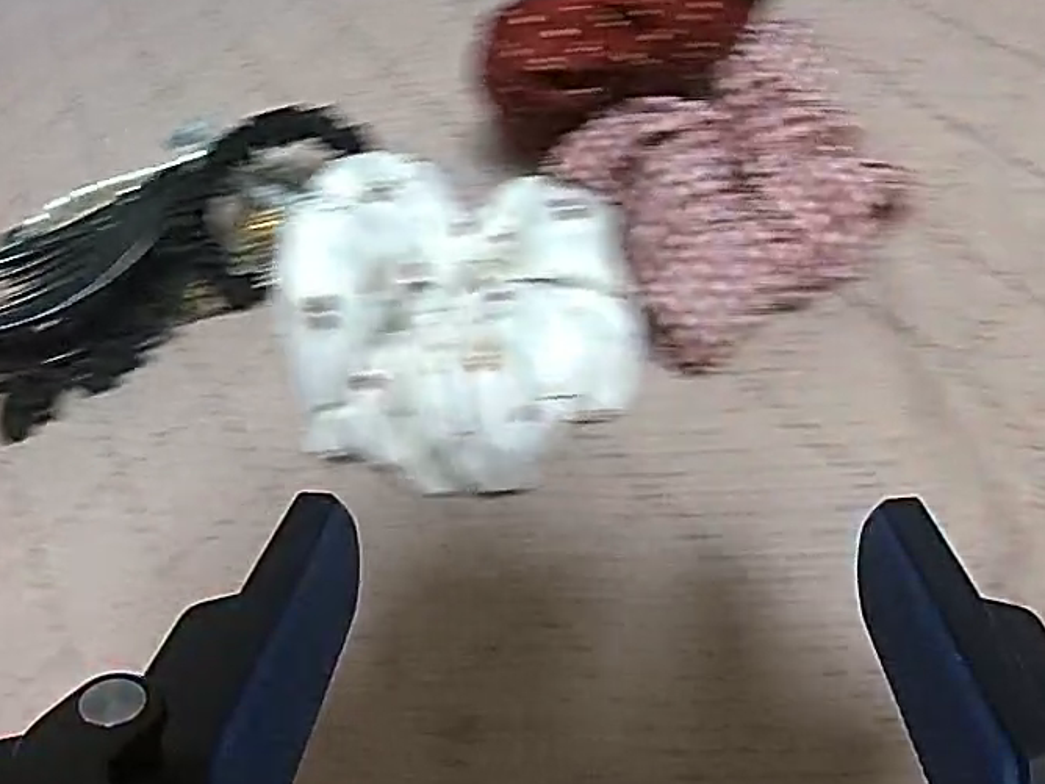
is the white scrunchie seen at (445,340) thinner than 6.6 in across yes
Determine the distance from the pink checked scrunchie seen at (748,199) to the white scrunchie seen at (445,340). Roughly 2.9 in.
Where along the depth axis is the white scrunchie seen at (445,340), counting from the camera? Depth: 7.9 in.
